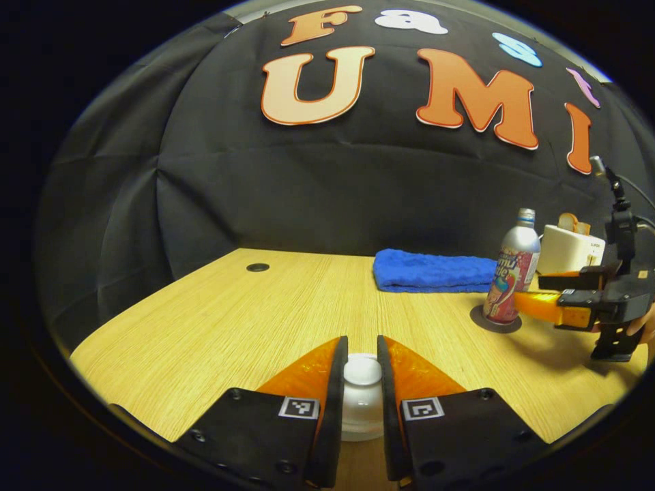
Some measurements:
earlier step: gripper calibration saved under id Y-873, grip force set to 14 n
Out of the point at column 482, row 346 and the spot seen at column 362, row 370, which one is the farther away? -> point at column 482, row 346
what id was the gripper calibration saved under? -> Y-873
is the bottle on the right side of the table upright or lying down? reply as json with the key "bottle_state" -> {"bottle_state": "upright"}
camera to the point at column 308, row 174 distance pls
Give it in inches. A rough figure will do. -> 21
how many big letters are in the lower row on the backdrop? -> three letters
Is the gap between the camera and the point at column 492, row 201 smaller than 30 inches? True or false? -> True
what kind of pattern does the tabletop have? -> it has a light wood grain pattern.
